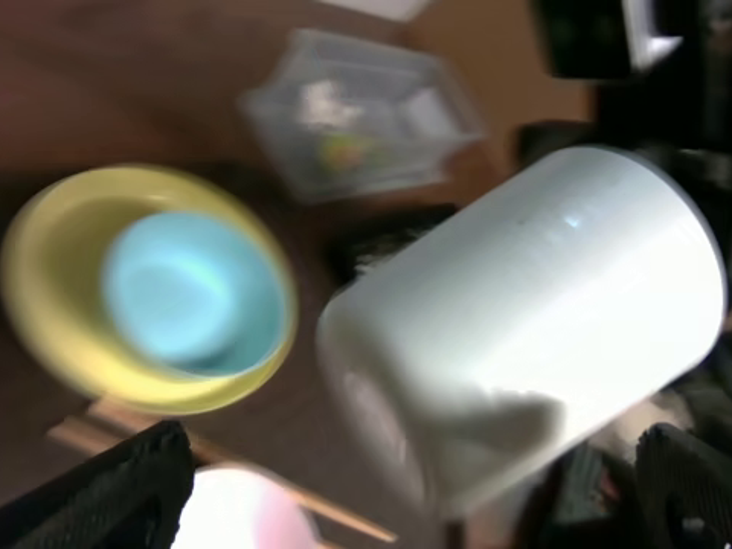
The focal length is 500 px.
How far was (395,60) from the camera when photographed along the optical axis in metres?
0.610

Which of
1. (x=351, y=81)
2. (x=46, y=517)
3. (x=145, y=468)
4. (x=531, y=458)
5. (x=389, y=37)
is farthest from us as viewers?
(x=389, y=37)

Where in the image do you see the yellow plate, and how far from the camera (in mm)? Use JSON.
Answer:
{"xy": [55, 305], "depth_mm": 308}

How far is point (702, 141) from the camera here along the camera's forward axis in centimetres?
16.8

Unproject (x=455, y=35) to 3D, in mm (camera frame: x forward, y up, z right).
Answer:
(937, 458, 172)

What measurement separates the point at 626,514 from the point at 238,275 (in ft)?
1.294

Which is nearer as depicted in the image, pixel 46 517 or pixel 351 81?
pixel 46 517

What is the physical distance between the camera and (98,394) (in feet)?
0.997

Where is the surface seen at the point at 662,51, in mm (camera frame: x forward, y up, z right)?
(165, 79, 105)

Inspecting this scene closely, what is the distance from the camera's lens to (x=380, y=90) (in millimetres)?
668

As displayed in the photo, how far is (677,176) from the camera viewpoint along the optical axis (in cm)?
17.0

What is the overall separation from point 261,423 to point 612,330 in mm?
301

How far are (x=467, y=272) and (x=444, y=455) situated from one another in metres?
0.042

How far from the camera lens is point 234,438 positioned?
0.349 meters

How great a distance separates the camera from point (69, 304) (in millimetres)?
314

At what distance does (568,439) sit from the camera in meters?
0.117

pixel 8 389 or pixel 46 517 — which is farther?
pixel 8 389

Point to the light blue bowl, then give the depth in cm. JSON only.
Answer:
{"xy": [179, 290], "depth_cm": 37.1}

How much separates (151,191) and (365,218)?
249mm
